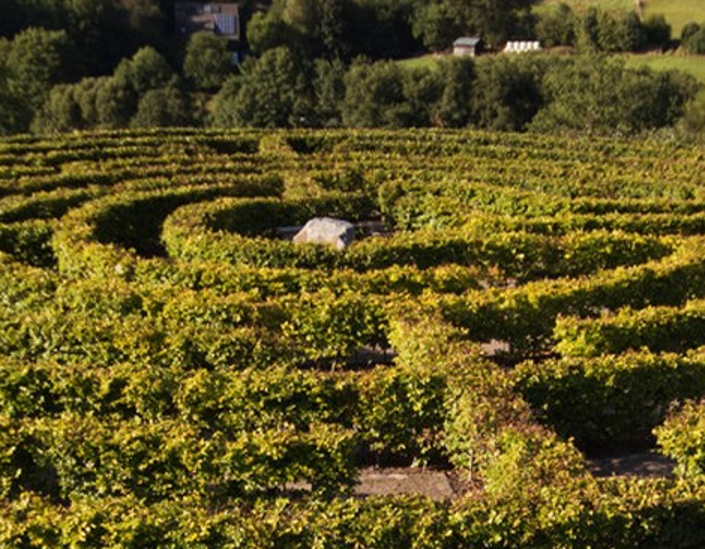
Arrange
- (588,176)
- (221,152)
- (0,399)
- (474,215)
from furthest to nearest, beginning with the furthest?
(221,152)
(588,176)
(474,215)
(0,399)

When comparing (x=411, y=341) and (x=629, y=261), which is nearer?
(x=411, y=341)

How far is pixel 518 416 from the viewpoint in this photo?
1536 cm

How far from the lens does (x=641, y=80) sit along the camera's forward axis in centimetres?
7358

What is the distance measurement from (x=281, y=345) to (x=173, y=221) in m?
9.45

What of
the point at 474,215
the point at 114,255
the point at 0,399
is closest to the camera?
the point at 0,399

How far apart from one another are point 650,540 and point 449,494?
4.37 metres

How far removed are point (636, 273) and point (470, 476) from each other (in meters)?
8.03

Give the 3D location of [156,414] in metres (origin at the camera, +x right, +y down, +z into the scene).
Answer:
(-3.19, 2.29, 16.20)

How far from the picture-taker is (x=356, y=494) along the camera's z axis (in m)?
16.2

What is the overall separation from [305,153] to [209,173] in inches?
296

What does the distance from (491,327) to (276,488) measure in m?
6.47

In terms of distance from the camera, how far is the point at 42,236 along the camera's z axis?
26.6 m

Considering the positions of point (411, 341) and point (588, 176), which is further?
point (588, 176)

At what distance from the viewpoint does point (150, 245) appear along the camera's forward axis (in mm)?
29465

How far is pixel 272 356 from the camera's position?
60.0ft

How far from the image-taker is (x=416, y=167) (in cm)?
3457

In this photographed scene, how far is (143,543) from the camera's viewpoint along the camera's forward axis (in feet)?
40.3

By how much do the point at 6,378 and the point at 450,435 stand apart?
7.47m

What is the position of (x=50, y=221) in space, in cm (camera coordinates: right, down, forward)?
(-823, -145, 2717)

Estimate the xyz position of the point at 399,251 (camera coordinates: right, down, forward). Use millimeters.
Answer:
(1175, -573, 24224)

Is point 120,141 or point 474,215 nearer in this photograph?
point 474,215

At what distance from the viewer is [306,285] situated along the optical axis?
2167cm
